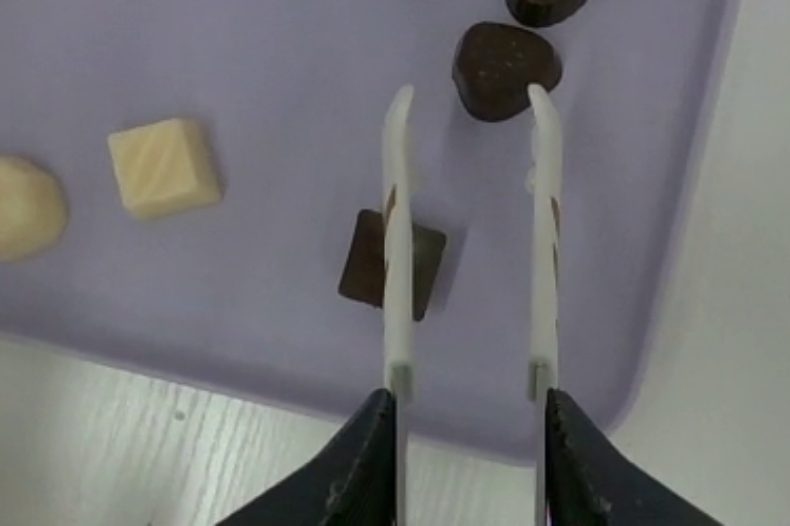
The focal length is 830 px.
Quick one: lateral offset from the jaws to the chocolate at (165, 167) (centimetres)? Left by 9.1 cm.
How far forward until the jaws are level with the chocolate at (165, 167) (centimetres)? 10.9 cm.
